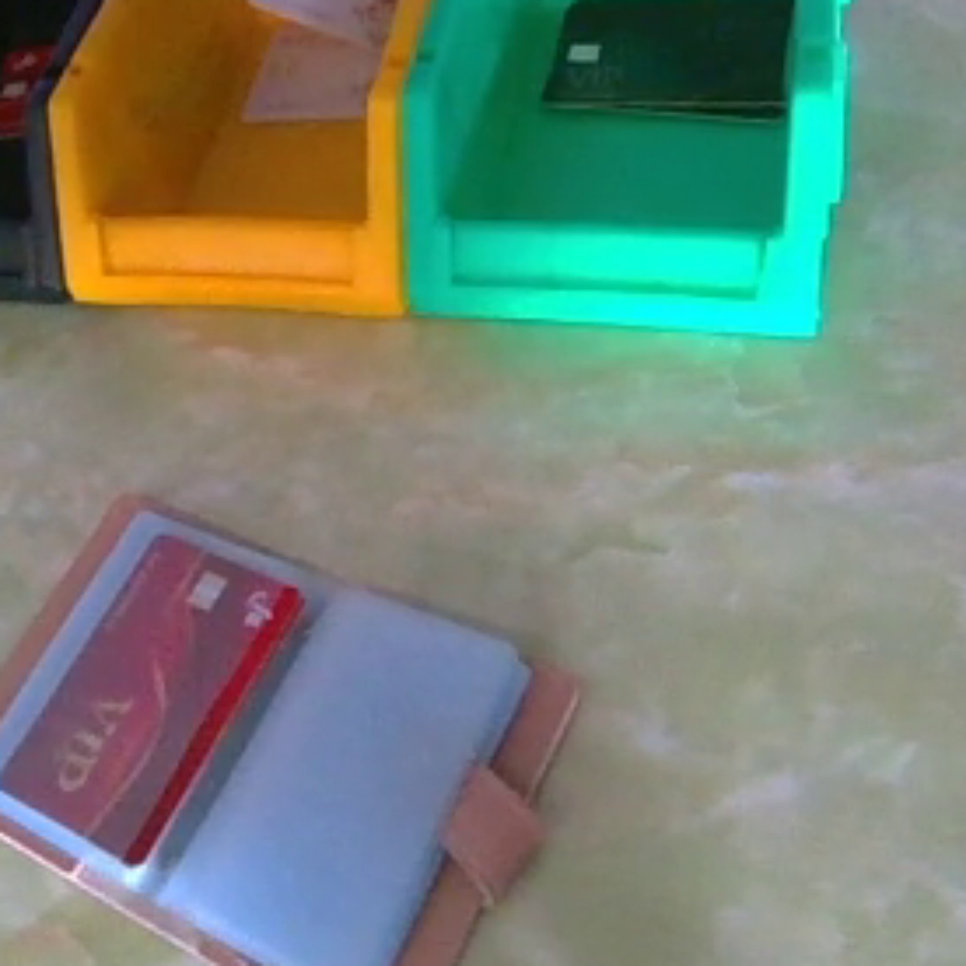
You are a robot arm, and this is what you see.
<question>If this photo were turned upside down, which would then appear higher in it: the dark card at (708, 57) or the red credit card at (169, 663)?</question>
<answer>the red credit card</answer>
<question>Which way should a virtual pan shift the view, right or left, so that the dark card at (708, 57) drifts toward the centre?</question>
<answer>right</answer>
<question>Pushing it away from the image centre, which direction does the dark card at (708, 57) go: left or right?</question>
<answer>right</answer>
